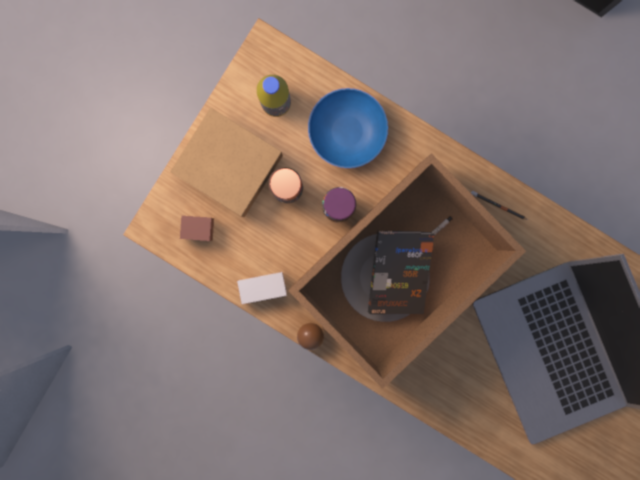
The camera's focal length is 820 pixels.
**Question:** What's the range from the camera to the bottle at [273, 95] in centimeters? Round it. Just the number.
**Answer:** 159

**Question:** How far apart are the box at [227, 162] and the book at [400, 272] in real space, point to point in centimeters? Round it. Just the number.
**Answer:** 42

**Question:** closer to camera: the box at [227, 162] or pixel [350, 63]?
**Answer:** box at [227, 162]

